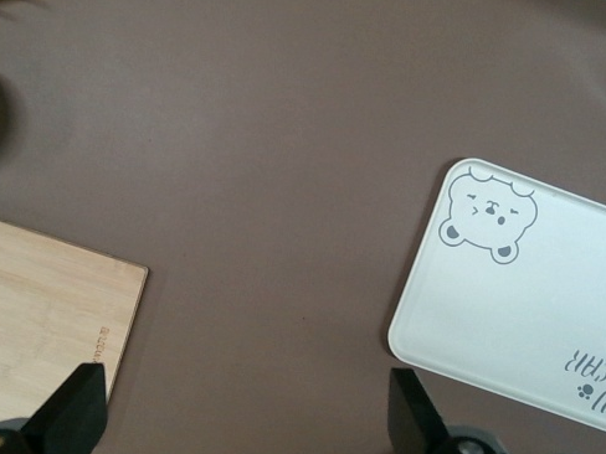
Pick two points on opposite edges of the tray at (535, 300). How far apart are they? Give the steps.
True span ≈ 26.6 cm
Edges: (522, 401), (591, 201)
Apparent span = √((591 - 522)² + (401 - 201)²) = 212 px
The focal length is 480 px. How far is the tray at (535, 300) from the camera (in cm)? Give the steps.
Depth = focal length × true span / apparent span = 480 × 26.6 / 212 = 60.2 cm
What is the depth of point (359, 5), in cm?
58.7
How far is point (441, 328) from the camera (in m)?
0.601
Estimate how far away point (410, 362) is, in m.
0.601
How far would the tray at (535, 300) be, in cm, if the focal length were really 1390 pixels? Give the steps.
Depth = focal length × true span / apparent span = 1390 × 26.6 / 212 = 174.4 cm
